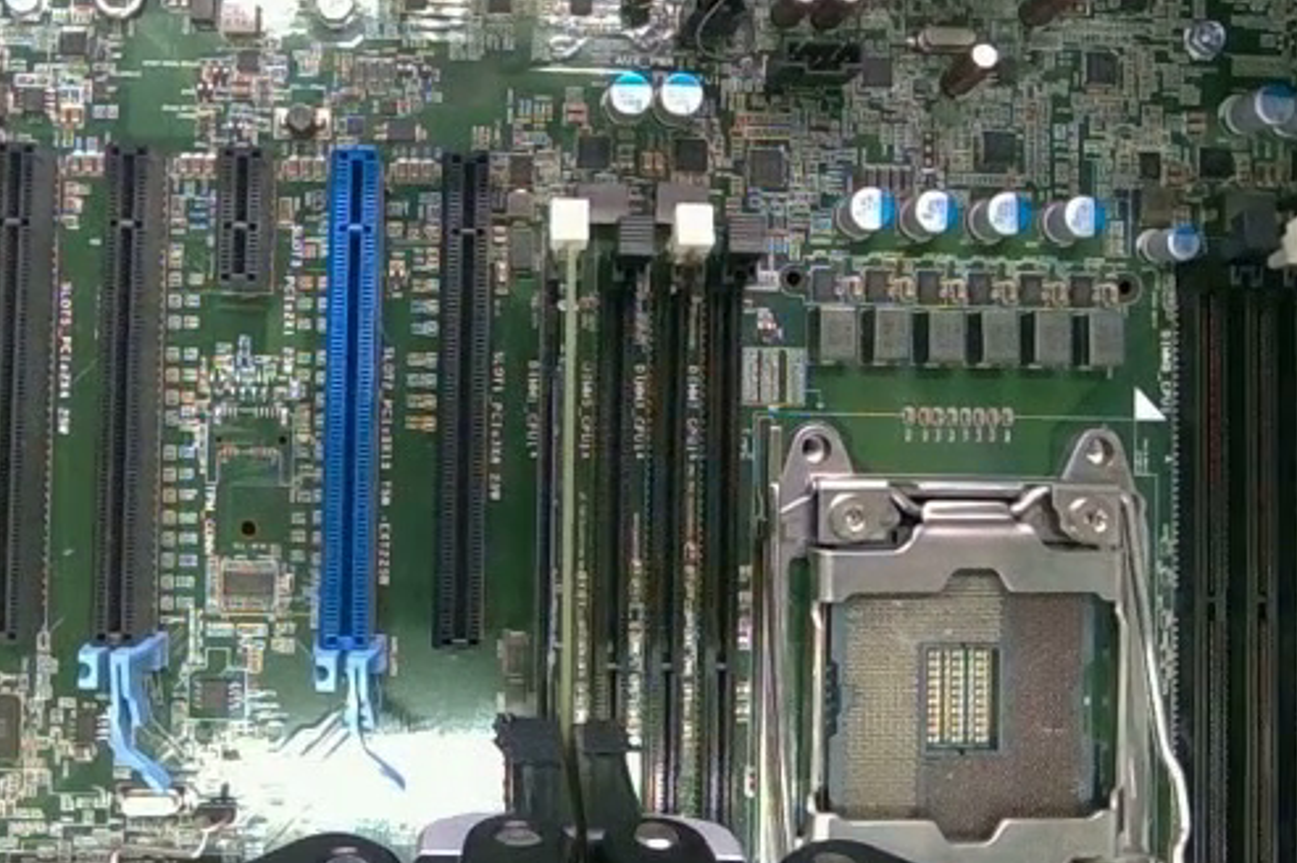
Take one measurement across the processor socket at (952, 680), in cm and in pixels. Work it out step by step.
Actual size ≈ 7.7 cm
Edges: (758, 677), (1161, 685)
Apparent size = √((1161 − 758)² + (685 − 677)²) = 403 px
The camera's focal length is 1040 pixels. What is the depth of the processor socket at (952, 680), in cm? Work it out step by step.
Depth = focal length × actual size / apparent size = 1040 × 7.7 / 403 = 19.9 cm
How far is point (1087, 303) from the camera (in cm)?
20.2
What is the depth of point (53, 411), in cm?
19.3
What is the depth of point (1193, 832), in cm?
19.7
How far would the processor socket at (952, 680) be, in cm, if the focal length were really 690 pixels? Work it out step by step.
Depth = focal length × actual size / apparent size = 690 × 7.7 / 403 = 13.2 cm
